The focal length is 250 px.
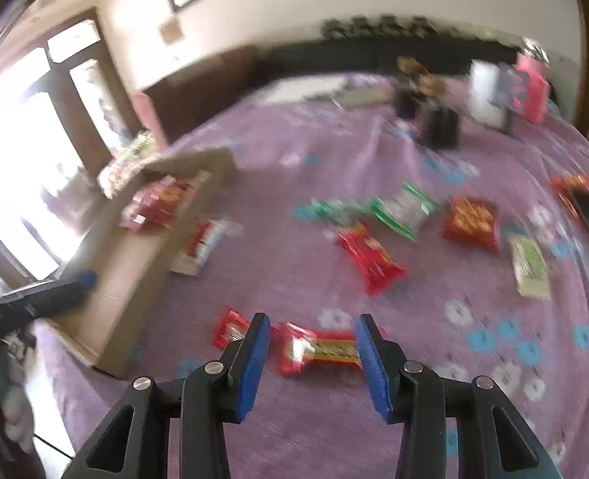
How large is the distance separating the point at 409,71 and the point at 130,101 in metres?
3.463

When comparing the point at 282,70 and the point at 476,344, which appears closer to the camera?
the point at 476,344

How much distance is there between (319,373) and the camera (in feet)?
0.471

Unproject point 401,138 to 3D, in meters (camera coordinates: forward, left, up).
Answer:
(0.300, -0.142, 0.140)

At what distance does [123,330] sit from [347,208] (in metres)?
0.225

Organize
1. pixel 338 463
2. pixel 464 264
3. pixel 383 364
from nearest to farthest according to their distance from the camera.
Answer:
pixel 383 364 < pixel 338 463 < pixel 464 264

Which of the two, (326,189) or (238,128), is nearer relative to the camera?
(326,189)

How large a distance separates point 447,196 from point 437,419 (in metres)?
0.227

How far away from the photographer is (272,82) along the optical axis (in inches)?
59.06

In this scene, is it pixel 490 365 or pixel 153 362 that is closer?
pixel 490 365

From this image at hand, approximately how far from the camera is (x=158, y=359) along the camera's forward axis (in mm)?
172

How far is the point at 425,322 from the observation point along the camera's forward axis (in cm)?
14.8

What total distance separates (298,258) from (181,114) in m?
1.437

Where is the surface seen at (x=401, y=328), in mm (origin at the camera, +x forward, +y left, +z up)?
(150, -71, -59)

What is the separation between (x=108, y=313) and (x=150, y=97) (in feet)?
4.295

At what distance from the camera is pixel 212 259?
23.5cm

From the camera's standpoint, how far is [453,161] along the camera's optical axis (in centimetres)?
25.1

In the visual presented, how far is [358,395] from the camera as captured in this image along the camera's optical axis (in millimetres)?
128

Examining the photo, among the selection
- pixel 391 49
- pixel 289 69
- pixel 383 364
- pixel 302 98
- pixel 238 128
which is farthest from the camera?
pixel 289 69

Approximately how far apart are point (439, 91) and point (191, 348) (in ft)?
1.256

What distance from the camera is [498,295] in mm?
140

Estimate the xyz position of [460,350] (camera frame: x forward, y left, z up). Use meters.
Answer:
(0.126, -0.108, -0.072)

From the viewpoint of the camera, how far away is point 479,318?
13.5 centimetres
